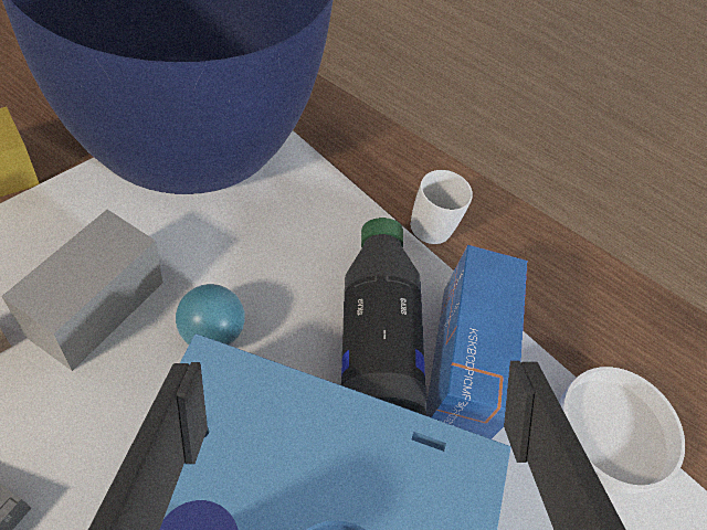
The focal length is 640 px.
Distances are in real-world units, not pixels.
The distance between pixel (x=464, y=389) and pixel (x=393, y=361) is 4 centimeters.
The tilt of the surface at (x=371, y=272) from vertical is 63 deg.
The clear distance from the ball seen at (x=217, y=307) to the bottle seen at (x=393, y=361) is 6 centimeters.
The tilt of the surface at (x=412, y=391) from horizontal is 31 deg.
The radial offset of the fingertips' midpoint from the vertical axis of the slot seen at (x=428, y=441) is 8 centimeters.
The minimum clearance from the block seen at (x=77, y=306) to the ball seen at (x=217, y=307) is 3 centimeters.
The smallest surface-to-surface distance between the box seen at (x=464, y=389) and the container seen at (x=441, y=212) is 4 centimeters.
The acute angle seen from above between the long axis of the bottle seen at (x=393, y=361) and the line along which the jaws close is 89 deg.
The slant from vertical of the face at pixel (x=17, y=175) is 0 deg.
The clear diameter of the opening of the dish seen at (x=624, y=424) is 8 centimeters.
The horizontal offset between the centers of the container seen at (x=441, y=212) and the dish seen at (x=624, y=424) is 20 centimeters.
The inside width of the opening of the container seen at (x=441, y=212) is 4 centimeters.
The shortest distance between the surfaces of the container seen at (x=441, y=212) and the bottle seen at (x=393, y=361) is 2 centimeters.
